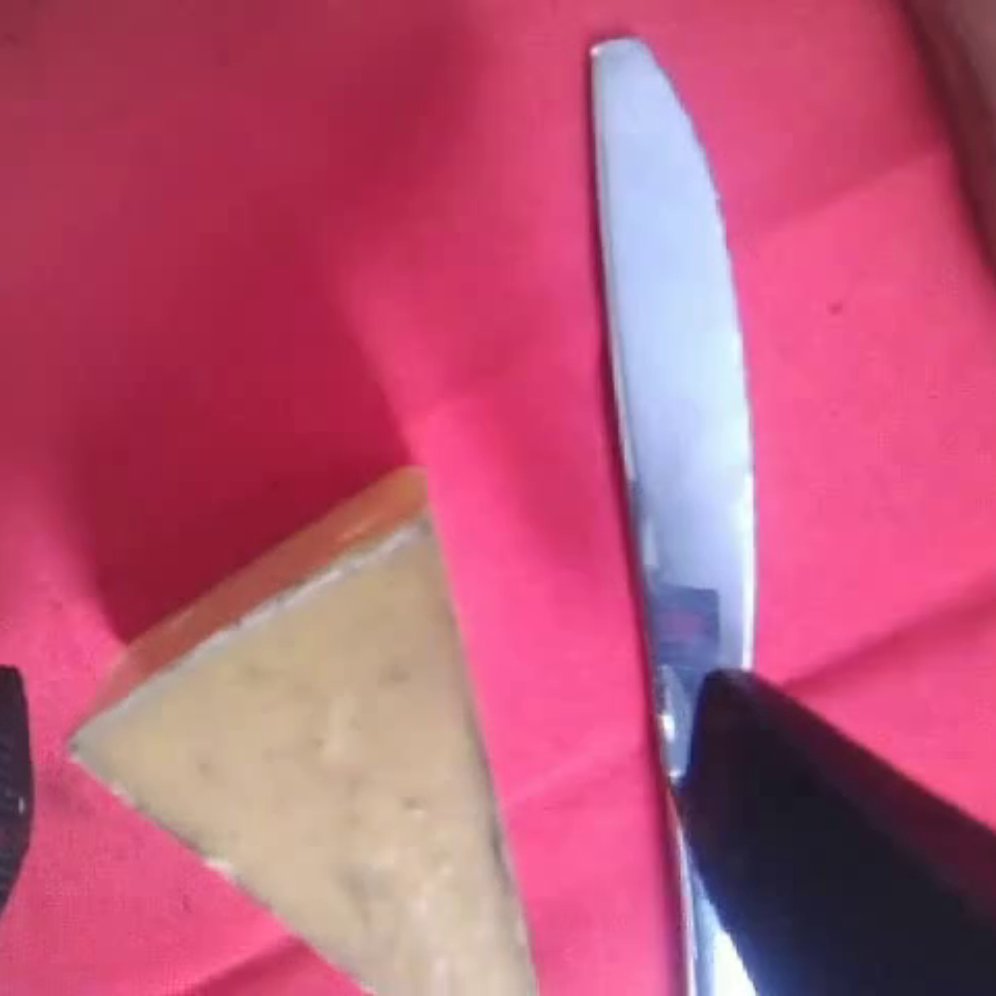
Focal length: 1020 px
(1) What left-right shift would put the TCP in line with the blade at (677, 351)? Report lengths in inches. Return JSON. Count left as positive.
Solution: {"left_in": -1.7}
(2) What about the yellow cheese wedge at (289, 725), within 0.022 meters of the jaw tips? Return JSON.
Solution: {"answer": true}
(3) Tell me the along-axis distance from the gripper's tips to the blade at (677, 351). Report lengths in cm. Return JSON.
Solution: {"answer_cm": 3.2}
